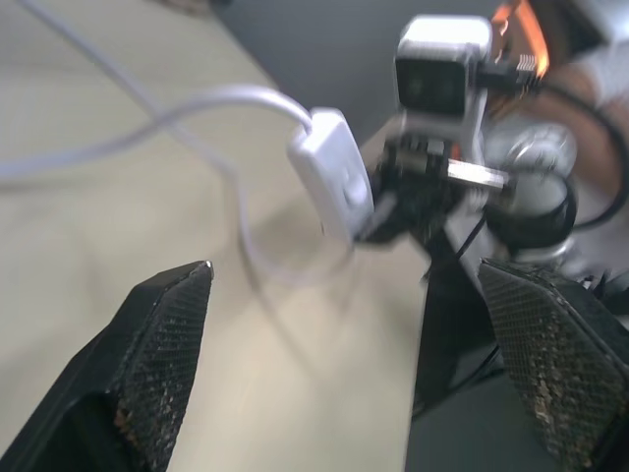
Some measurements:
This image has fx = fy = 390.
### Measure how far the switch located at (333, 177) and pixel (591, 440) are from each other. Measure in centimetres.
13.6 cm

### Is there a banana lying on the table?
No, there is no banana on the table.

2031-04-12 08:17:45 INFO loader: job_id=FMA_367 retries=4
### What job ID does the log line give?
The job ID is FMA_367.

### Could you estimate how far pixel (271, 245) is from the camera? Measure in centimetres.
32.4 cm

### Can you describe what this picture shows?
A blurry view from a gripper shows its two dark, textured fingers near a pale tabletop, with a small white device on a white cord held by a black gripper on another robot arm.

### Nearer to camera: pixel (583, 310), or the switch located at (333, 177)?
pixel (583, 310)

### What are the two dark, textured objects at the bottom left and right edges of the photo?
Gripper fingers

